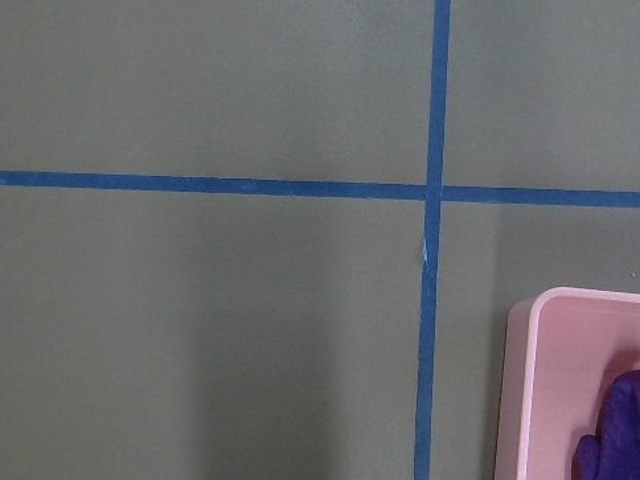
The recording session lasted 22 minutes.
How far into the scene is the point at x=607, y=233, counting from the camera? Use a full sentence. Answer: The distance from the camera to the point at x=607, y=233 comes out to 0.379 m.
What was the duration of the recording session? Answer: 22 minutes
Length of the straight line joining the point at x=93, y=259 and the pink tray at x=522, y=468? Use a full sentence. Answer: The direct distance between the point at x=93, y=259 and the pink tray at x=522, y=468 works out to 0.298 m.
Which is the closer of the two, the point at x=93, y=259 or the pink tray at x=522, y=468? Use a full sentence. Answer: Of the pink tray at x=522, y=468 and the point at x=93, y=259, the one nearer the lens is the pink tray at x=522, y=468.
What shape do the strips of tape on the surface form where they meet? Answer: The strips of tape form a cross.
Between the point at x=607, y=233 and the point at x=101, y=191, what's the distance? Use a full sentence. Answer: The direct distance between the point at x=607, y=233 and the point at x=101, y=191 works out to 0.333 m.
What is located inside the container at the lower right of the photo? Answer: A purple object is inside the pink container.
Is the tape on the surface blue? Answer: Yes, it is blue.
